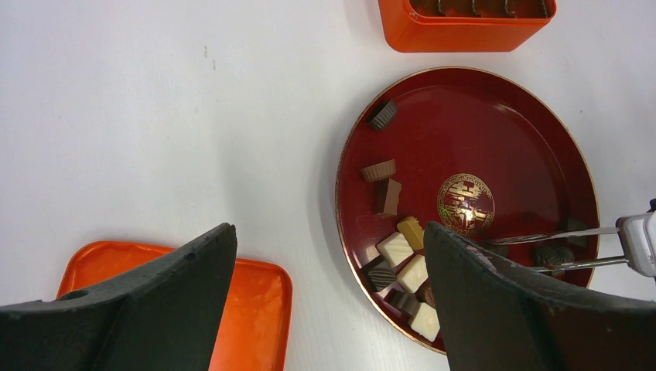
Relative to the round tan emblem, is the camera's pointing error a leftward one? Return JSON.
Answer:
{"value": "yes"}
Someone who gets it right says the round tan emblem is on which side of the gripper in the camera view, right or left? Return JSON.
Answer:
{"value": "right"}
